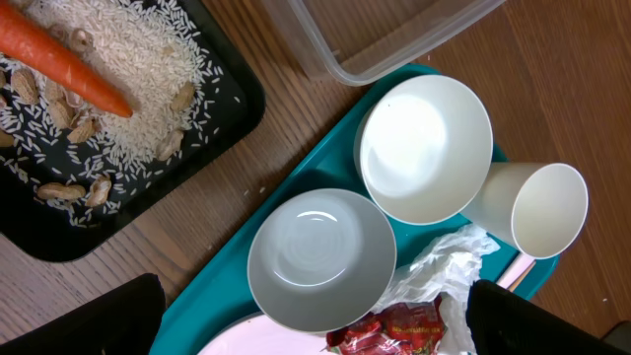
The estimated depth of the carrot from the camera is 19 cm.
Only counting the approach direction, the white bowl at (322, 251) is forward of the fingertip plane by 16 cm.
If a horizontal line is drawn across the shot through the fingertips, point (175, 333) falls below it.
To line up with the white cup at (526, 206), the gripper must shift right.
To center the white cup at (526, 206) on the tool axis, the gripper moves 19 cm right and 8 cm down.
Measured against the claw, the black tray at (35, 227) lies left.
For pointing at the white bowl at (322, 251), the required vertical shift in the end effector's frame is down.
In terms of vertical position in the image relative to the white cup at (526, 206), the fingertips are further down.
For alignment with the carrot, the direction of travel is left.
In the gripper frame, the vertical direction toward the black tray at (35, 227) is down.
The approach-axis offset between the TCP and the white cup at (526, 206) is 18 cm.
